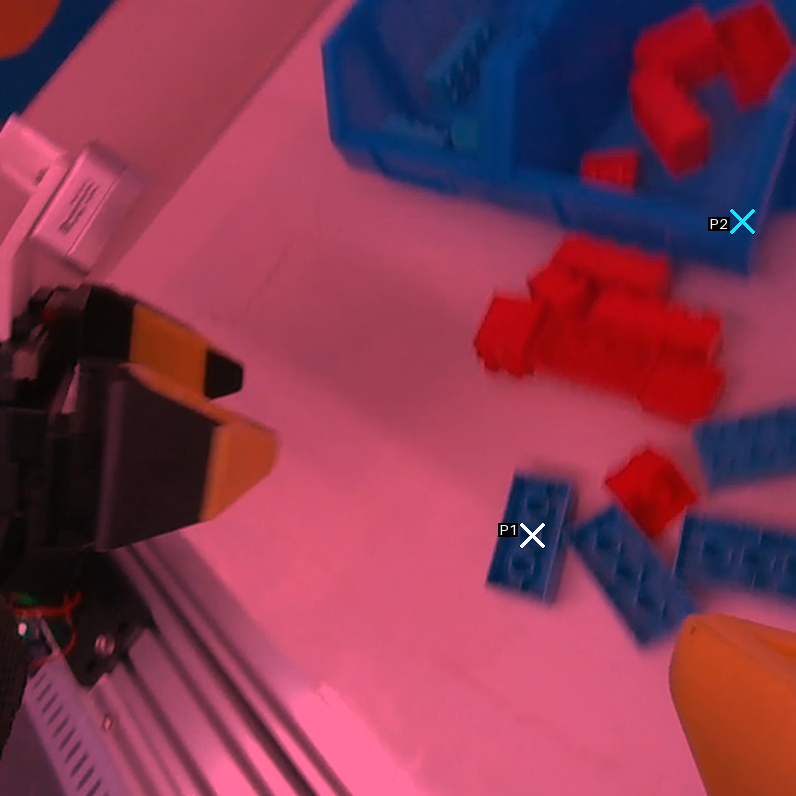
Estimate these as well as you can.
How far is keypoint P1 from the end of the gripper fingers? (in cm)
around 27.1 centimetres

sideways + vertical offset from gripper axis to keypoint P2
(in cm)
19.1 centimetres right, then 1.0 centimetres up

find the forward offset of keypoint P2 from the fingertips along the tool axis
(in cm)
around 25.2 centimetres

